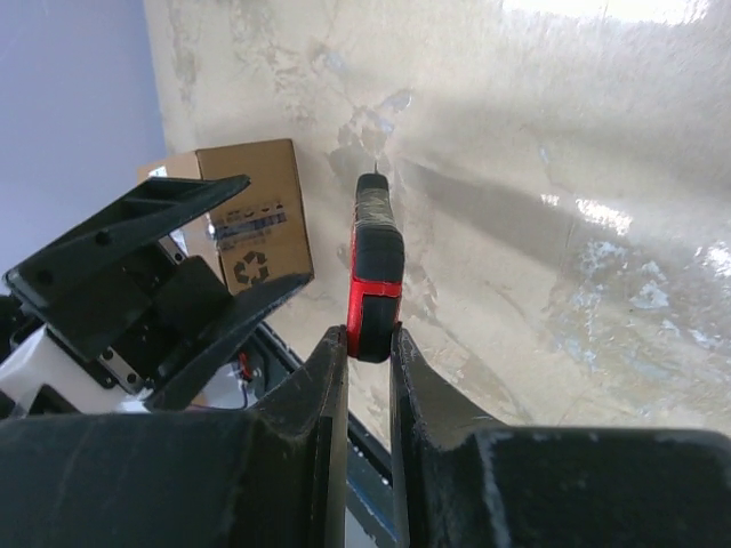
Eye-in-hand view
In the comparison between pixel (444, 428) and pixel (444, 106), the closer to the camera is pixel (444, 428).
Between pixel (595, 70) and pixel (303, 183), the nearer to the camera turns out to be pixel (595, 70).
From where the picture was taken, pixel (404, 307) is about 37 centimeters away.
Relative to the camera, pixel (428, 191) is deeper than pixel (522, 153) by 6 centimeters.
